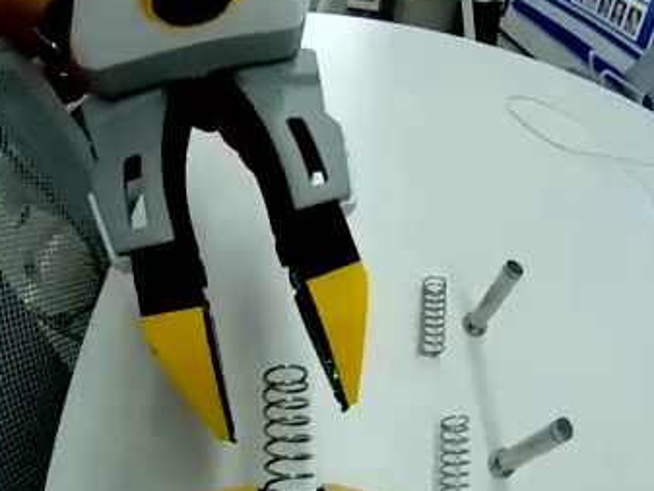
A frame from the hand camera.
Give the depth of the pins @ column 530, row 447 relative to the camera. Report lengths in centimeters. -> The range from the camera to the pins @ column 530, row 447 is 15.8 centimeters.
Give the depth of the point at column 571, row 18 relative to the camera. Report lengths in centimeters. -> The range from the camera to the point at column 571, row 18 is 271.1 centimeters.
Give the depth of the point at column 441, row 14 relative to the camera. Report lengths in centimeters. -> The range from the camera to the point at column 441, row 14 is 227.3 centimeters.
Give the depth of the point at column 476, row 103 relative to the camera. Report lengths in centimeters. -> The range from the camera to the point at column 476, row 103 is 49.1 centimeters.
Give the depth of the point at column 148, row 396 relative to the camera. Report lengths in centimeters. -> The range from the camera to the point at column 148, row 396 is 18.8 centimeters.
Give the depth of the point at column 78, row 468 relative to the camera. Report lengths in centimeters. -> The range from the camera to the point at column 78, row 468 is 15.4 centimeters.
